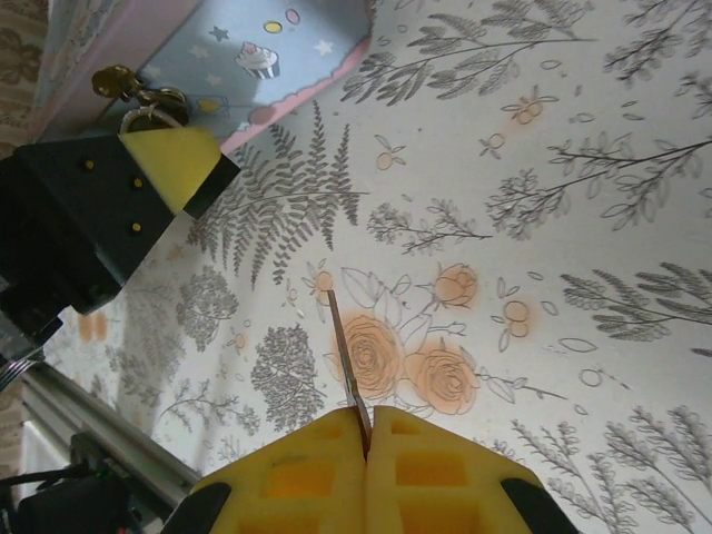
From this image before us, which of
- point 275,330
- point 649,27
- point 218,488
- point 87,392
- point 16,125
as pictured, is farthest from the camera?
point 16,125

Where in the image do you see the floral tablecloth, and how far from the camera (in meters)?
(579, 223), 0.145 meters

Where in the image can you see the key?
(343, 345)

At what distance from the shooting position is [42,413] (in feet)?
1.72

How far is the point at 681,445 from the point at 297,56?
19.0 centimetres

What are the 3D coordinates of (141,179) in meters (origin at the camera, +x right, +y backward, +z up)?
(-0.083, -0.164, 0.033)

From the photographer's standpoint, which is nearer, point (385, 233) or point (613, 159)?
point (613, 159)

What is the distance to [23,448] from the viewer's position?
1.893ft

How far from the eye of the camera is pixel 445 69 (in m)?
0.18

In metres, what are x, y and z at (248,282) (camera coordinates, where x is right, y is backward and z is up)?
(-0.066, -0.261, -0.009)

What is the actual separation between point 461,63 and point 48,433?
0.60m

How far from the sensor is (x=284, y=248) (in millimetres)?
240

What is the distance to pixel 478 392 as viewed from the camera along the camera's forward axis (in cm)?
16.8

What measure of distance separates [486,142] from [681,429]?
113mm

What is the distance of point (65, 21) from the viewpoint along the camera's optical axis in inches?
9.04

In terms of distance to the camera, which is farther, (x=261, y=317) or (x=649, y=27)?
(x=261, y=317)

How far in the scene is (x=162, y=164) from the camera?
0.551 feet

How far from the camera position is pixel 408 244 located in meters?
0.19

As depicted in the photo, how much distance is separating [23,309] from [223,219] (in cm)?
13.8
